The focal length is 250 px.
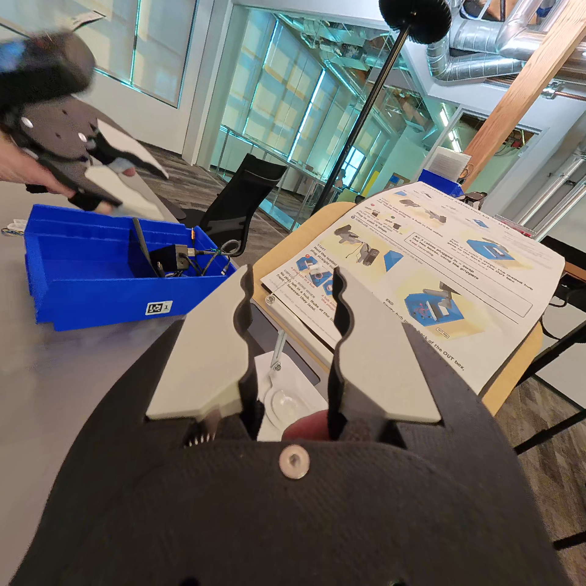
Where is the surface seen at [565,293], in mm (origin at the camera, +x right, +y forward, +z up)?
(1185, 1071, -2)

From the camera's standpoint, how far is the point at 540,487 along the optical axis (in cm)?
165.1

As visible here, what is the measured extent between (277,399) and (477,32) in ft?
12.45

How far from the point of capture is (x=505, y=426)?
208.9 cm

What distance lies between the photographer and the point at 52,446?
0.840 ft

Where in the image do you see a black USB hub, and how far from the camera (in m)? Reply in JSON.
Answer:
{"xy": [172, 258], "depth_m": 0.427}

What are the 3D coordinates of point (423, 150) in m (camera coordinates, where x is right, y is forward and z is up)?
(2.413, 4.546, 2.638)

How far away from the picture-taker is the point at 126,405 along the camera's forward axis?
6.4cm

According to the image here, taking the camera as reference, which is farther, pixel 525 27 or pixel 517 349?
pixel 525 27

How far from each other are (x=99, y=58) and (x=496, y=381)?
17.778 ft

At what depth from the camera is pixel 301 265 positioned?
0.37m

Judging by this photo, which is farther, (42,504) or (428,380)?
(42,504)

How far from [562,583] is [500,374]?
30.3cm

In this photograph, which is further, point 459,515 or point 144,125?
point 144,125

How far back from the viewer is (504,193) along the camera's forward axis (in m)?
2.93

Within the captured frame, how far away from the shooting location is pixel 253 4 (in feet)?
11.31

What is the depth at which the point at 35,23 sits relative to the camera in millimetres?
2923

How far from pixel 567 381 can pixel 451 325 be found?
4.53 m

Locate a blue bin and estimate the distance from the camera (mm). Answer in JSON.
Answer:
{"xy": [104, 294], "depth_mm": 349}

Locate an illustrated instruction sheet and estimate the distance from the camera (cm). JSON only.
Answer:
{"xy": [428, 269], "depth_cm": 34.1}
